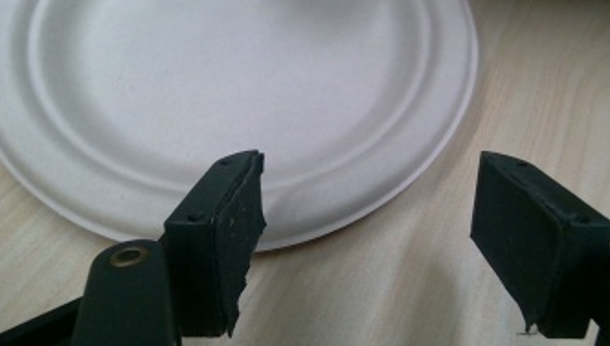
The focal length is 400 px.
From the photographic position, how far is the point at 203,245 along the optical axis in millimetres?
67

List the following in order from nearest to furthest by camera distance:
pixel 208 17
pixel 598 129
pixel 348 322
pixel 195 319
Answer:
pixel 195 319, pixel 348 322, pixel 598 129, pixel 208 17

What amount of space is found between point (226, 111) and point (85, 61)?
0.061 metres

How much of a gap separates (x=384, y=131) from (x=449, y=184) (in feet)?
0.095

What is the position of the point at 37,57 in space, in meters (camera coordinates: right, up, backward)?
(-0.096, 0.041, -0.149)

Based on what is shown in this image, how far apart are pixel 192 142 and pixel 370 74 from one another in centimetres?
7.2

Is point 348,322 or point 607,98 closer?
point 348,322

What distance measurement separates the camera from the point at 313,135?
0.462 feet

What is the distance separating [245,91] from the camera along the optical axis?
0.151m

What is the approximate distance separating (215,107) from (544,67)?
0.134 meters

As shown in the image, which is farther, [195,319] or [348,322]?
[348,322]

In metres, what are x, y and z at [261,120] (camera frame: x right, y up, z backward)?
(-0.015, 0.019, -0.144)

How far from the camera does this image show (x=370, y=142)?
0.138 meters

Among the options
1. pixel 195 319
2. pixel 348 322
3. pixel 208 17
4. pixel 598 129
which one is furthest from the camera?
pixel 208 17

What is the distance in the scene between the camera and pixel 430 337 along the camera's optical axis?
0.347 feet

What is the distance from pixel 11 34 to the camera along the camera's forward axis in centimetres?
15.0

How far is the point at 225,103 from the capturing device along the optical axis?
14.8 centimetres

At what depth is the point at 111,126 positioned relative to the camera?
0.143m

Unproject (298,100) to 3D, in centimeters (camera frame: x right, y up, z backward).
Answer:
(-0.2, 2.7, -14.9)

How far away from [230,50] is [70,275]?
3.81 inches

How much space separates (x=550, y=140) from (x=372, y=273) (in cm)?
8.4

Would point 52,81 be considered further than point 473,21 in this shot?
No

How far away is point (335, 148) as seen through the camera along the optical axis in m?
0.138
